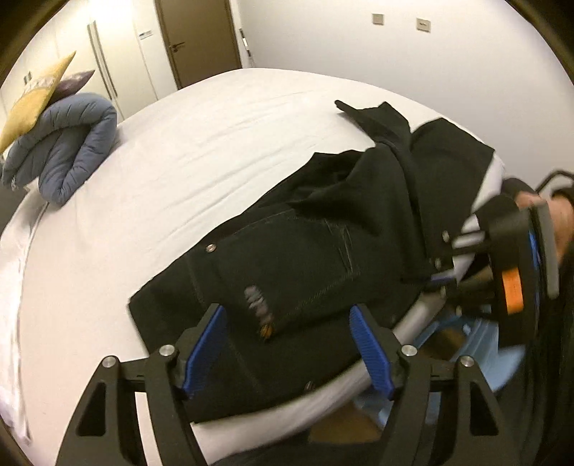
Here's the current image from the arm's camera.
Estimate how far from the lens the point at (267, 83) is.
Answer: 82.0 cm
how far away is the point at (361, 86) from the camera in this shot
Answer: 70.0 cm
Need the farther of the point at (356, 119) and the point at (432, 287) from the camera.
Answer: the point at (356, 119)
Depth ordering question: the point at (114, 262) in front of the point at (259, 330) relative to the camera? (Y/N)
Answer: N
